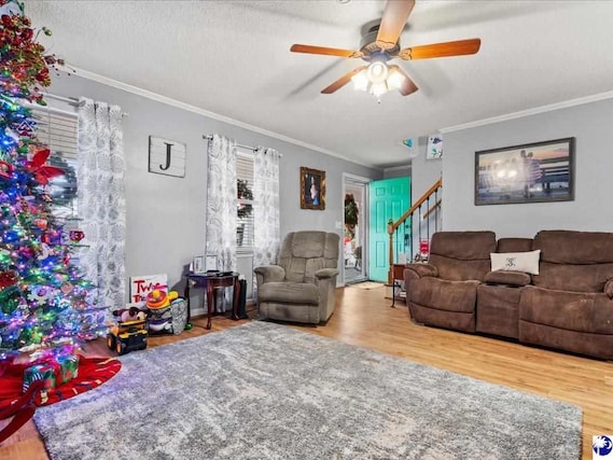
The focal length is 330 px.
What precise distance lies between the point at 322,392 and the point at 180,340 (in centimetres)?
165

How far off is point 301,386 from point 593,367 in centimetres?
226

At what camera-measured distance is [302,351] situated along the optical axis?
2.76 m

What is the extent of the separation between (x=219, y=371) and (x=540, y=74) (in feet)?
12.1

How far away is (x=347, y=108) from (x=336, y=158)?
2.28 m

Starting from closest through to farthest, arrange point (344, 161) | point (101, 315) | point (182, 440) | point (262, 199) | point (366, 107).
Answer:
point (182, 440), point (101, 315), point (366, 107), point (262, 199), point (344, 161)

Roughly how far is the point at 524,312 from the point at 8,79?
13.8 feet

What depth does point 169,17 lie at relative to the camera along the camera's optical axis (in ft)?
7.45

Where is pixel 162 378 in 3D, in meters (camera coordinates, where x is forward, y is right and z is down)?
(2.29, -0.98, 1.02)

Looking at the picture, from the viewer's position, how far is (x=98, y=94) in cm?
324

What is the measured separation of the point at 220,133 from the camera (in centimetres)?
425

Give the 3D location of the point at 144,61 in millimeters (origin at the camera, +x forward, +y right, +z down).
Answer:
(2888, -1387, -1448)

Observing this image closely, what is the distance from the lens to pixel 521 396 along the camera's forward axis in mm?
1952

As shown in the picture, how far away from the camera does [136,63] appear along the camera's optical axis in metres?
2.91

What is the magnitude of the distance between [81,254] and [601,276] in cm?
480

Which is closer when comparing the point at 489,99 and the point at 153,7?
the point at 153,7

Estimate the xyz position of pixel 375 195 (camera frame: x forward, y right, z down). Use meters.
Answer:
(6.71, 1.43, -0.71)

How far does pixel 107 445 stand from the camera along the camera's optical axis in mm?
1581

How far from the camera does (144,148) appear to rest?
358 centimetres

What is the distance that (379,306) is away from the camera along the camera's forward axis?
4.49 meters

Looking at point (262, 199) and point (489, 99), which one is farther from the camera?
point (262, 199)

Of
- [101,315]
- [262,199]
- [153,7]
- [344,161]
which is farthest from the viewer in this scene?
[344,161]

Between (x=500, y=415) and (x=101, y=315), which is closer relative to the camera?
(x=500, y=415)
